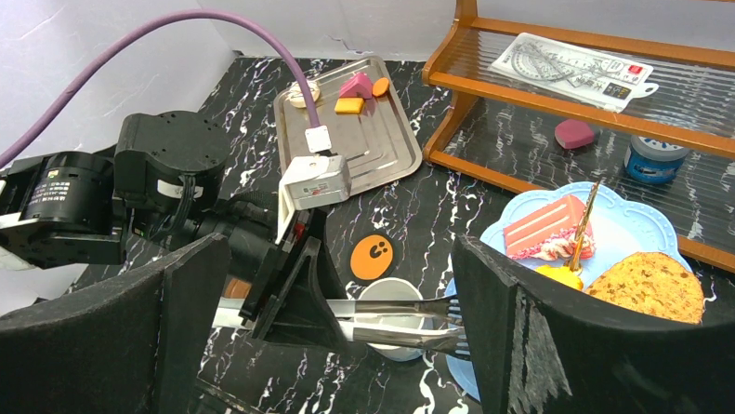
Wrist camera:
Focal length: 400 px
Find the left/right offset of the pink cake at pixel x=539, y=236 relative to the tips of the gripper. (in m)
From here, 0.159 m right.
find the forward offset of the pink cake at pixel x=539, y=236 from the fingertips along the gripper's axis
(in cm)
About 10.3 cm.
